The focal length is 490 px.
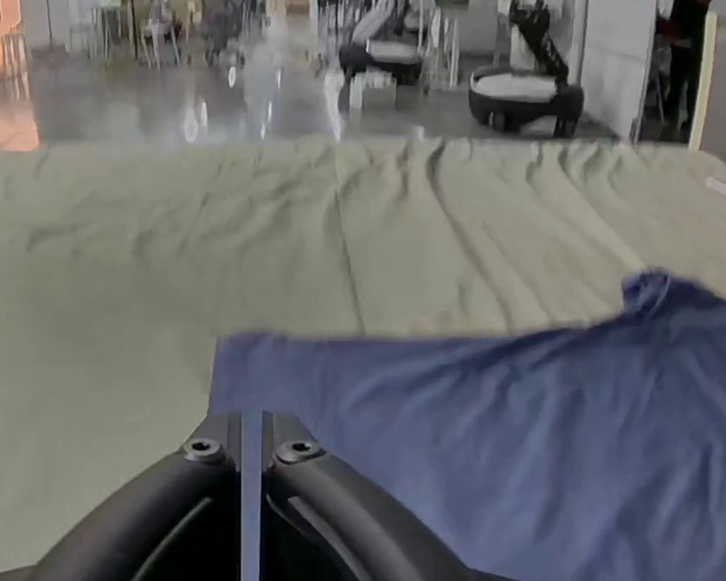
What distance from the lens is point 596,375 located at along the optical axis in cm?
47.1

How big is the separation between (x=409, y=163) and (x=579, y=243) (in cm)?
38.2

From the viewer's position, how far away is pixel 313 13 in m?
5.71

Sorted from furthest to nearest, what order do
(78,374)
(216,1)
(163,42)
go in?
(163,42) → (216,1) → (78,374)

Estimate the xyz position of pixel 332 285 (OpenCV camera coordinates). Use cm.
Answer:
(-3.5, -0.6, 57.3)

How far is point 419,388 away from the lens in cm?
44.5

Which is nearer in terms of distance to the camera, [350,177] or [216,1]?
[350,177]

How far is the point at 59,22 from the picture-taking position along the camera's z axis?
200.37 inches

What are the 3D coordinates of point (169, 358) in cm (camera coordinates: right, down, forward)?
(-18.0, 6.9, 44.3)

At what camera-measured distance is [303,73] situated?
176.89 inches

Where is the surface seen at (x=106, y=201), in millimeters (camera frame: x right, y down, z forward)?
(-416, -138, 718)

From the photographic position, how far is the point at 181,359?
44.5cm

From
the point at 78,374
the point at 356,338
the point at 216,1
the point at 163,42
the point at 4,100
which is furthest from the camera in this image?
the point at 163,42

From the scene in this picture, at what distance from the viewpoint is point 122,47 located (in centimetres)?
537.8

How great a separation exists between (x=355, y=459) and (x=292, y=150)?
0.75 metres

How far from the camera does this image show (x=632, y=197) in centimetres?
87.1

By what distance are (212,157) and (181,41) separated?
5.38 metres

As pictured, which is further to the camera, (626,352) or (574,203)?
(574,203)

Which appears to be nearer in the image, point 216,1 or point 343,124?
point 343,124

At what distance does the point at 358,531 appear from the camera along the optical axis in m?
0.07

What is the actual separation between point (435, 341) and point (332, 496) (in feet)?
1.39

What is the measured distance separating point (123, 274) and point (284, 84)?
3975 mm

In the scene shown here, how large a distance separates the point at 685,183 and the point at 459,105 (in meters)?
2.75
